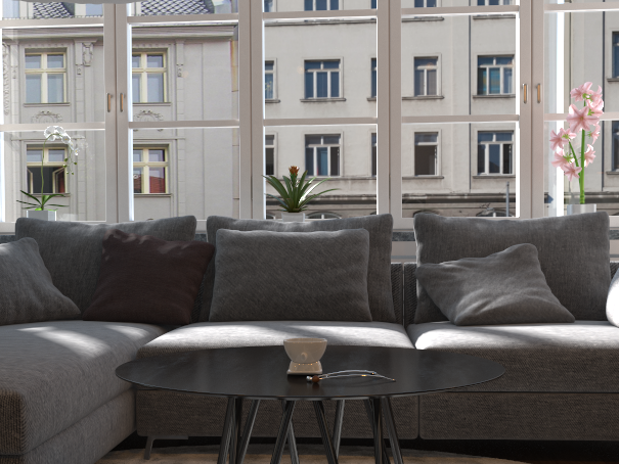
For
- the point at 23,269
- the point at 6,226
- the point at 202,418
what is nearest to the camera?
the point at 202,418

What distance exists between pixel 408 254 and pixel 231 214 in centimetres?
5666

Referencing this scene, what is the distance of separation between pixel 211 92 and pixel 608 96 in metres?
25.1

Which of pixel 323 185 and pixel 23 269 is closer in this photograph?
pixel 23 269

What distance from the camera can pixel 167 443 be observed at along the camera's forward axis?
3.37 m

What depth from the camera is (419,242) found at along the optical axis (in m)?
3.90

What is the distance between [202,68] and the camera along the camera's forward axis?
6096cm

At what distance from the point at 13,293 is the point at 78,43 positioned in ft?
203

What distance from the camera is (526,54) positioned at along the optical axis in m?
4.49

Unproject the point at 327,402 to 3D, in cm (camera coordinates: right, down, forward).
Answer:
(6, 57, 299)

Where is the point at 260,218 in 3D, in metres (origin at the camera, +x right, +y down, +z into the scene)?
(-0.25, -0.07, 4.55)

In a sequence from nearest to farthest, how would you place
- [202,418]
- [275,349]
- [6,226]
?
[275,349], [202,418], [6,226]

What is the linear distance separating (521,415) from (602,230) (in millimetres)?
1218

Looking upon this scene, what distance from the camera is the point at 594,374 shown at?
2.94 m

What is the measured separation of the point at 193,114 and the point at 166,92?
248 cm

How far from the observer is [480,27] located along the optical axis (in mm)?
57076

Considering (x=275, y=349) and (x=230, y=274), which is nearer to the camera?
(x=275, y=349)

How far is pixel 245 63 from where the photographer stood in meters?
4.57

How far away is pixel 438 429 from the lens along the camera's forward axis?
2969 mm

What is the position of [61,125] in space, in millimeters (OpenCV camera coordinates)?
(-1268, -546, 4630)

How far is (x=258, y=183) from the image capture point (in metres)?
4.55

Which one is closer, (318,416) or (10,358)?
(318,416)

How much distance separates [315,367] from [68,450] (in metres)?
0.89
